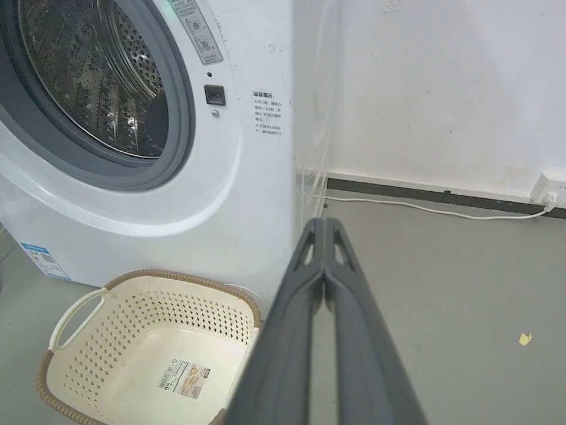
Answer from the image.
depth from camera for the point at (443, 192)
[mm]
856 millimetres
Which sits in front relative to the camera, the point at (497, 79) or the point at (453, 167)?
the point at (497, 79)
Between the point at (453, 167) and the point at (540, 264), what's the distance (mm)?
354 millimetres
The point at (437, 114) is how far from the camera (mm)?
735 millimetres
